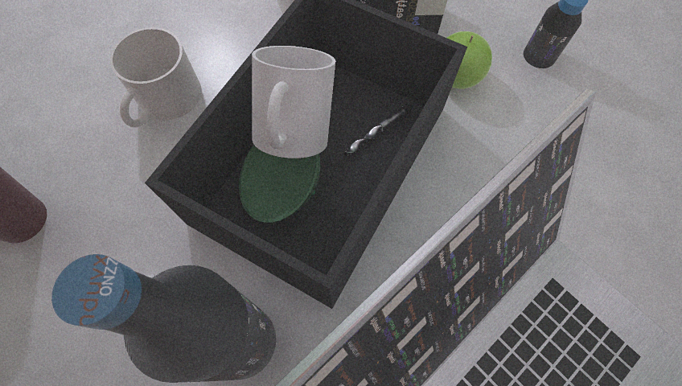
> Give the depth of the mug located at (297,101) relative to the camera. (in cm) Roughly is fine. Spell it out.
thirty-nine centimetres
> Nearer to camera: pixel (140,359), or the bowl located at (277,184)?
pixel (140,359)
> Judging by depth only, is pixel (299,39) nearer to the viewer than pixel (203,140)?
no
> Pixel (234,258): less than 20 centimetres from camera?
no
> does pixel (145,127) exceed 100 centimetres in distance from the camera
no
> What's the range from the camera to pixel (266,327), in cm? Roughly is fine. Spell it out.
forty centimetres
> How much distance lies between pixel (299,39) and pixel (140,359), point to point, in cm? Roughly is fine. Spell it out.
forty centimetres
> depth of pixel (317,117)
(in cm) Roughly is fine. Spell it out.
forty centimetres
